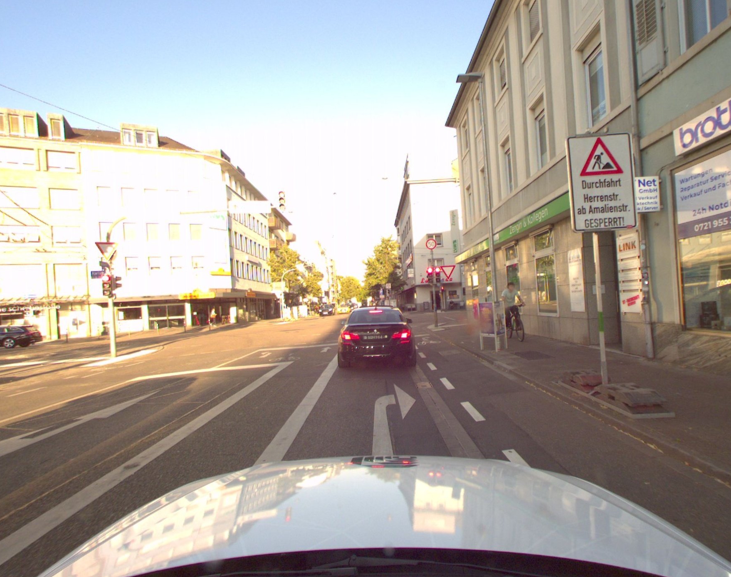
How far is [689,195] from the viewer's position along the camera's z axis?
20.9 ft

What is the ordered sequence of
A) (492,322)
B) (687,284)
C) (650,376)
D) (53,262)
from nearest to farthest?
(650,376), (687,284), (492,322), (53,262)

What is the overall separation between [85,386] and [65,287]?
3215 centimetres

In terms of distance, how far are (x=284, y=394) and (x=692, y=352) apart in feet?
22.4

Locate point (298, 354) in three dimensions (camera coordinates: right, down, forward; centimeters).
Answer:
(-214, 210, 1304)

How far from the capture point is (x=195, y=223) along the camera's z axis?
127ft

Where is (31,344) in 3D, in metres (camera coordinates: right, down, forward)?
(-21.77, 3.64, 27.00)

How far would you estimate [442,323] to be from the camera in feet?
74.8

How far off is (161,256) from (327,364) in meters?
32.8

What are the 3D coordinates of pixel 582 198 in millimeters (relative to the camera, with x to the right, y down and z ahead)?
(2847, -1160, 5229)

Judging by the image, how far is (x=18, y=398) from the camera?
8487mm

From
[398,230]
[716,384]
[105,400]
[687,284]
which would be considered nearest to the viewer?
[716,384]

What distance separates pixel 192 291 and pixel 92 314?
318 inches

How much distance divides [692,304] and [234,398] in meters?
7.93

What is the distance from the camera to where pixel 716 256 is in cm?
703

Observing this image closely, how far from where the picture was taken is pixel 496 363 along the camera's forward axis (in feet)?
27.9

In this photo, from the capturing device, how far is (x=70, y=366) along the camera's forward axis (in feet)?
45.6

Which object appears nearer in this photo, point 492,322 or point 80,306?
point 492,322

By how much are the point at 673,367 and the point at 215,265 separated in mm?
38656

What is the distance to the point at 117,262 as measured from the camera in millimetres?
36186

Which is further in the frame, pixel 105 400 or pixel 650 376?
pixel 105 400

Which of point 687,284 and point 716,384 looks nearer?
point 716,384

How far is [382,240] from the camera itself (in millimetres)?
53476
